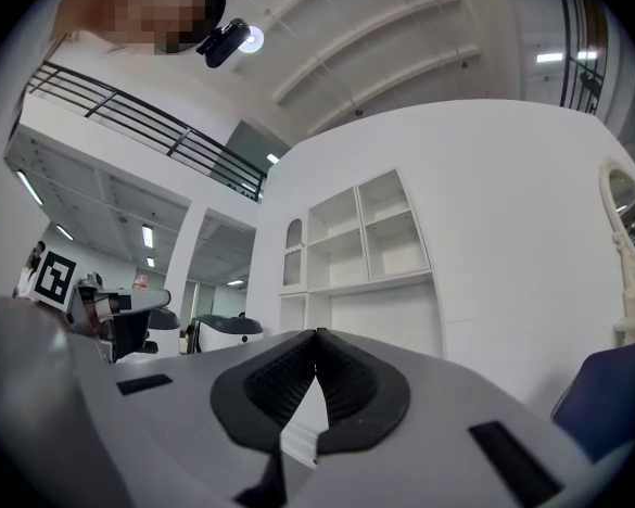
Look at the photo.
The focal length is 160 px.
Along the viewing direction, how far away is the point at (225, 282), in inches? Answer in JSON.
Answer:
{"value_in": 236.3}
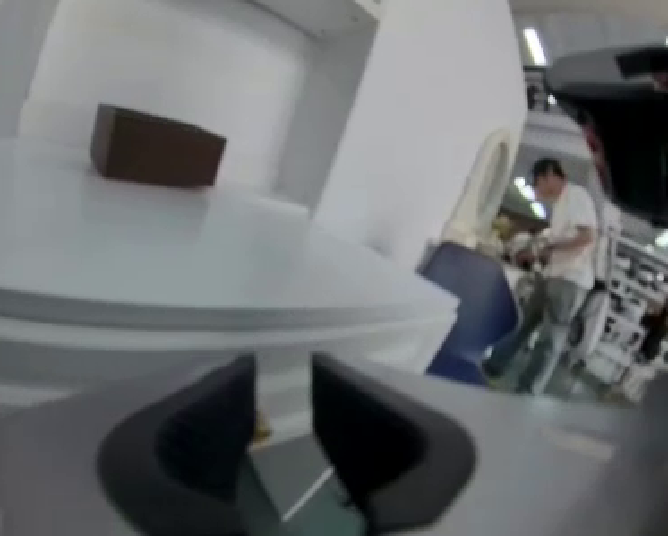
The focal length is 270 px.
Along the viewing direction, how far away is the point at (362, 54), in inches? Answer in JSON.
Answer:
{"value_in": 20.1}
